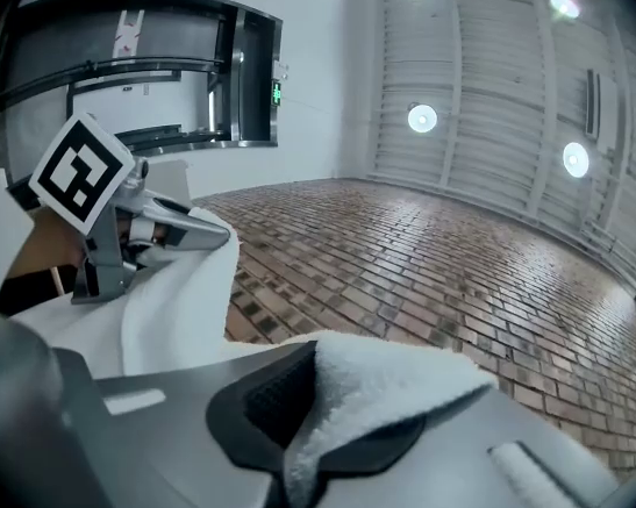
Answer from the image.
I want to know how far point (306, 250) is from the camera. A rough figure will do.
about 74 cm
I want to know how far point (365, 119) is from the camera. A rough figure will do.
about 277 cm
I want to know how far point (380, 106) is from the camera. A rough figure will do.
about 274 cm
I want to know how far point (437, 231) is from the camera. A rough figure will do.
about 99 cm
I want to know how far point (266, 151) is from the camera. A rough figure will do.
about 213 cm
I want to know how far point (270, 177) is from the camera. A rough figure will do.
about 231 cm
